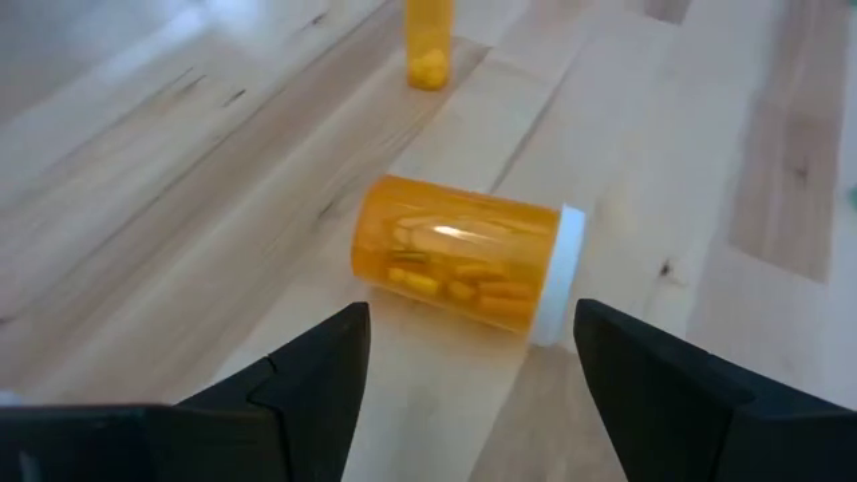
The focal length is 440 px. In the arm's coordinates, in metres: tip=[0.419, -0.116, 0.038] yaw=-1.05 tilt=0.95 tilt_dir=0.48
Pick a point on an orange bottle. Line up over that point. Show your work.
Orange bottle: pixel (462, 261)
Where the gripper would land: (456, 375)
Offset right in the picture ≈ 0.000 m
Offset up in the picture ≈ 0.023 m
Picture right, in the arm's axes = (cos(yaw), sin(yaw)) = (cos(-1.05), sin(-1.05)) = (0.498, -0.867)
Picture up, in the arm's axes = (-sin(yaw), cos(yaw)) = (0.867, 0.498)
Move = offset right × picture right + offset up × picture up = 0.000 × (0.498, -0.867) + 0.023 × (0.867, 0.498) = (0.020, 0.011) m
Goal = tip + move = (0.419, -0.116) + (0.020, 0.011) = (0.439, -0.105) m
Length of the move = √(0.020² + 0.011²) = 0.023 m
Lined up before moving (within 0.02 m)? 0.023 ≥ 0.02, so no
